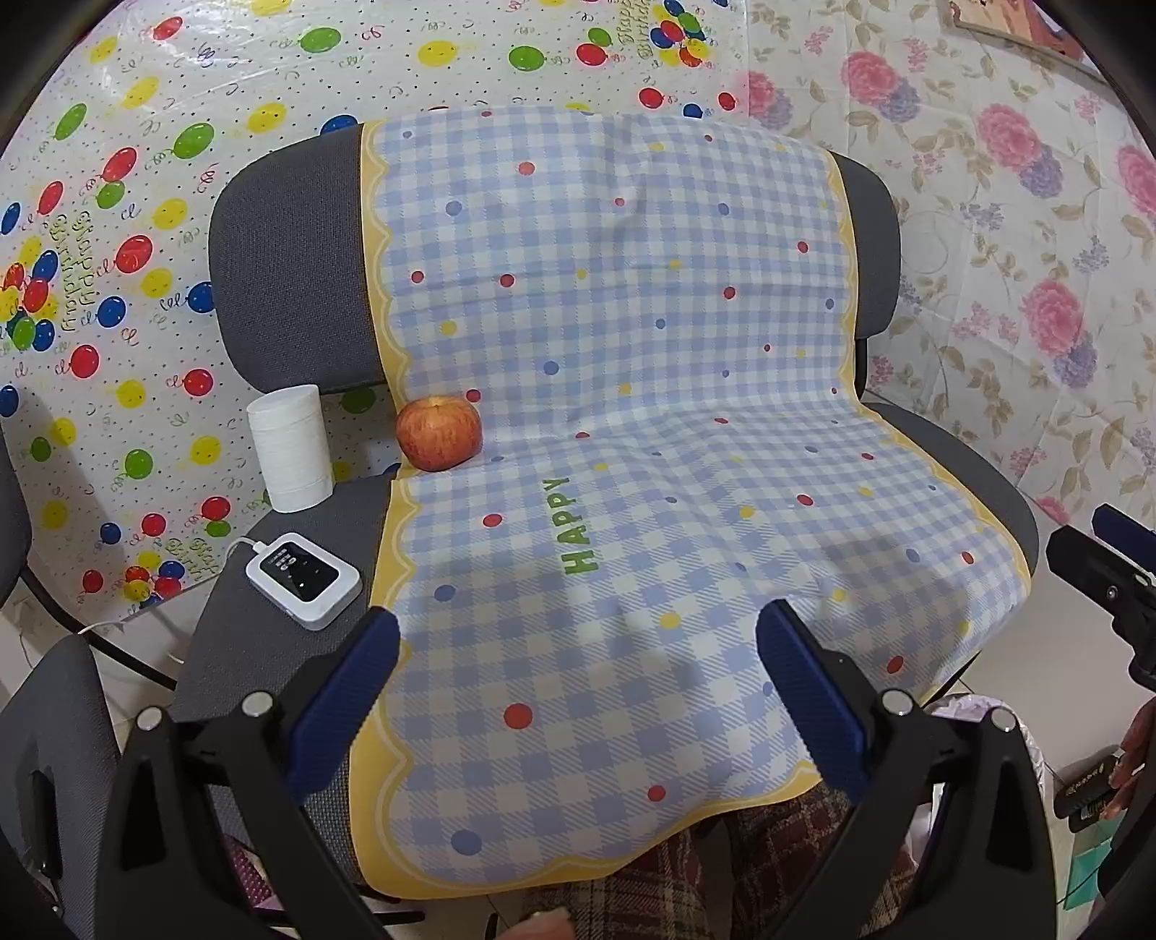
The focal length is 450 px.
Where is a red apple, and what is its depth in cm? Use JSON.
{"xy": [439, 429], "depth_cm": 38.5}
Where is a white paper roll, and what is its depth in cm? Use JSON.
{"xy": [287, 422], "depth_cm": 32.7}
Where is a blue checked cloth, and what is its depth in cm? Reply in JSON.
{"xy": [636, 295], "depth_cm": 42.4}
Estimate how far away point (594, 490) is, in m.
0.36
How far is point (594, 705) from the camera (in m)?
0.22
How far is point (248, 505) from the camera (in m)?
0.51
